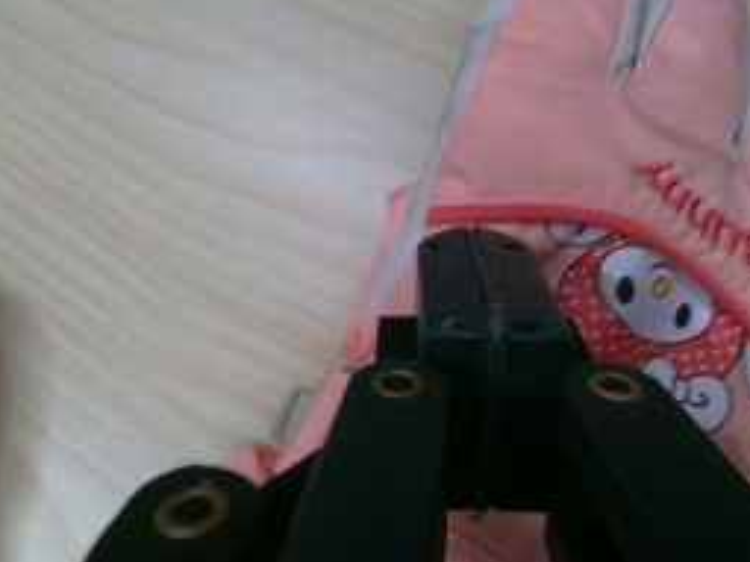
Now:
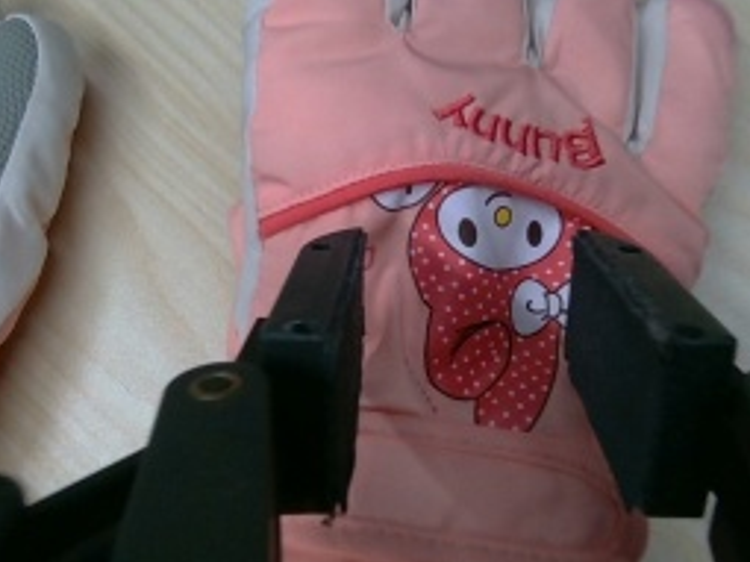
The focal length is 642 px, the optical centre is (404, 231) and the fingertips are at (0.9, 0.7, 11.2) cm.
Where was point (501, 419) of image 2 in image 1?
out of view
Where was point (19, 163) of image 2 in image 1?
out of view
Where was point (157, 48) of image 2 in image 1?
[45, 282]
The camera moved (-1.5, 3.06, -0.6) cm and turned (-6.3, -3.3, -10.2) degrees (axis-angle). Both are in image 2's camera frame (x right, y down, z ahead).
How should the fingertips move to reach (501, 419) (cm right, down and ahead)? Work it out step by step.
In image 1: out of view, so can't triangulate
Depth ~ 10.2 cm
Right of the camera = (x - centre x) * depth / focal length = (501 - 404) * 10.2 / 642 = 1.5 cm
Down from the camera = (y - centre y) * depth / focal length = (419 - 231) * 10.2 / 642 = 3.0 cm
Offset = (right, down, depth) - fingertips = (1.5, 3.0, 10.2) - (0.9, 0.7, 11.2) = (0.6, 2.3, -1.0) cm
Would closing now pinch that exact spot? no
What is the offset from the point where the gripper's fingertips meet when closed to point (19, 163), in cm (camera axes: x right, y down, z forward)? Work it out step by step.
In image 1: out of view, so can't triangulate
Depth ~ 15.2 cm
Right of the camera = (x - centre x) * depth / focal length = (19 - 404) * 15.2 / 642 = -9.1 cm
Down from the camera = (y - centre y) * depth / focal length = (163 - 231) * 15.2 / 642 = -1.6 cm
Offset = (right, down, depth) - fingertips = (-9.1, -1.6, 15.2) - (0.9, 0.7, 11.2) = (-10.0, -2.3, 4.0) cm
Would closing now pinch that exact spot? no
